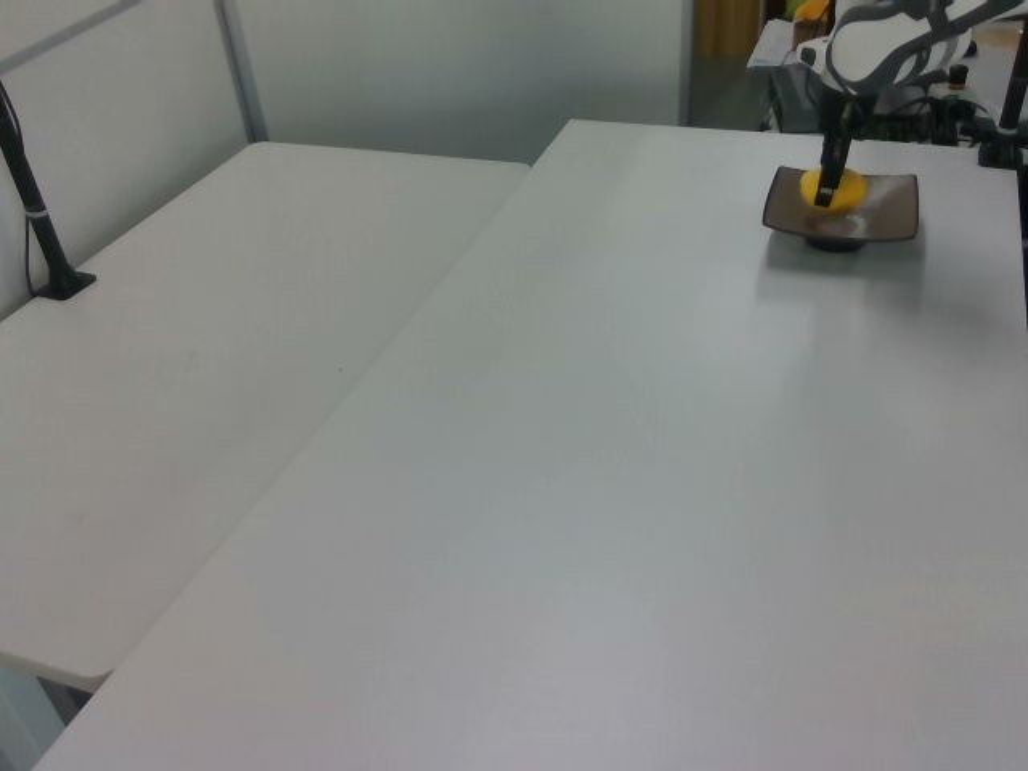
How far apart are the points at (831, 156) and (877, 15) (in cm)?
24.8
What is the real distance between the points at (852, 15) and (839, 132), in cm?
21.9
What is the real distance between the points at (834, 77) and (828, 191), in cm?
17.0
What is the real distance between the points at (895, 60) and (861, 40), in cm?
4.5
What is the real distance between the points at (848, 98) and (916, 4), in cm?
26.4
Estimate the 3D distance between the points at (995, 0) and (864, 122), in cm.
33.2
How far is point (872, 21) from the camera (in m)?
1.123
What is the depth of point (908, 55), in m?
1.111
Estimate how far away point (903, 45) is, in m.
1.102
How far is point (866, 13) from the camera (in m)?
1.132
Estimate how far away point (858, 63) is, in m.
1.146
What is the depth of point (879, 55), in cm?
112.6
